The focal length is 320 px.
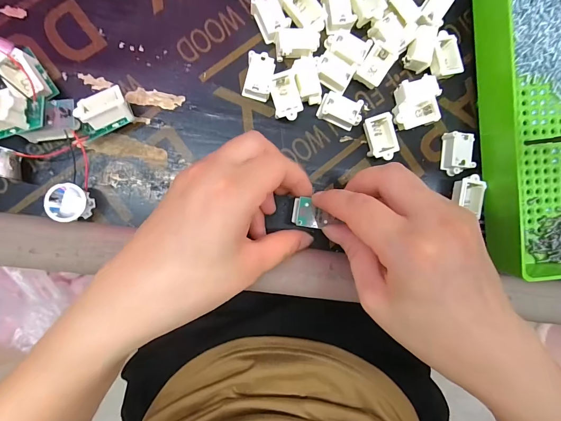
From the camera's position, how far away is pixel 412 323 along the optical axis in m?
0.157

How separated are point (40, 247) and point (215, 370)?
0.578 ft

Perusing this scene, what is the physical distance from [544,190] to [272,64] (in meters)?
0.212

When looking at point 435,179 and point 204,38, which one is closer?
point 204,38

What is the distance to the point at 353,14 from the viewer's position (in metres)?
0.211

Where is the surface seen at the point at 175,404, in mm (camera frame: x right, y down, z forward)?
(-93, 172, 282)

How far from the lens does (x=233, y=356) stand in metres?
0.288

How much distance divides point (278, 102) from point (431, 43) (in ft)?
0.370

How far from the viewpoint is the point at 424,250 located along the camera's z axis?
141 mm

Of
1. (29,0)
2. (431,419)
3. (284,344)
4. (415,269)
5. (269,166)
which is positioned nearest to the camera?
(415,269)

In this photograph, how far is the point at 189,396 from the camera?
0.282m

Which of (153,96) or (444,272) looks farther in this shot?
(153,96)

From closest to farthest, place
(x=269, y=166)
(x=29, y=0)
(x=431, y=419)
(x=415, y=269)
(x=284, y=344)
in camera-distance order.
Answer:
(x=415, y=269)
(x=269, y=166)
(x=29, y=0)
(x=284, y=344)
(x=431, y=419)

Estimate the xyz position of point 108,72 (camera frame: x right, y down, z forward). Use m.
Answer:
(-0.112, -0.090, 0.207)

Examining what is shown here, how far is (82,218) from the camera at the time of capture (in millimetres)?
204

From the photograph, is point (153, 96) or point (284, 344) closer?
point (153, 96)

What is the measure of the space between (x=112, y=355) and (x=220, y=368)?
0.489 ft

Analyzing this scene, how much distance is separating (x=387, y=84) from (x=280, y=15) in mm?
88

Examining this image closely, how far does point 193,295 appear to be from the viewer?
15.2 centimetres

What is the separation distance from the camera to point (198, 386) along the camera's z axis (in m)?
0.284

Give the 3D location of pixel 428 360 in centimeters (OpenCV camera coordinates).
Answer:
(7.8, 7.9, 16.7)

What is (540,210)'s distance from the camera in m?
0.228

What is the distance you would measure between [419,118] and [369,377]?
224 millimetres
